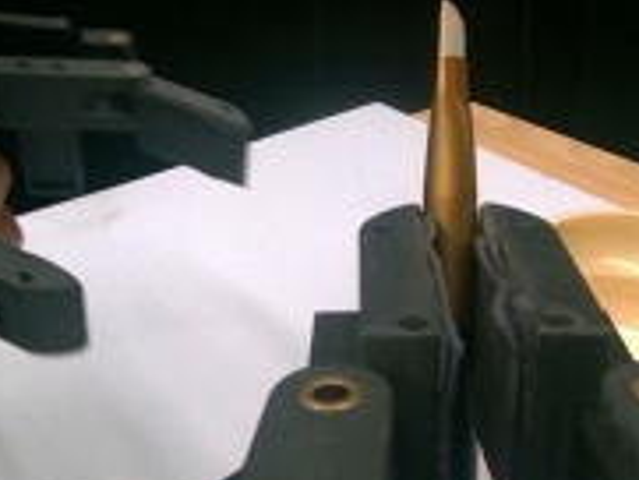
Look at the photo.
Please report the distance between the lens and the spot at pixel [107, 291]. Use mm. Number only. 460
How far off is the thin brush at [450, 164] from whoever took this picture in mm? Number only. 126
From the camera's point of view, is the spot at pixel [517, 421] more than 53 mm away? yes
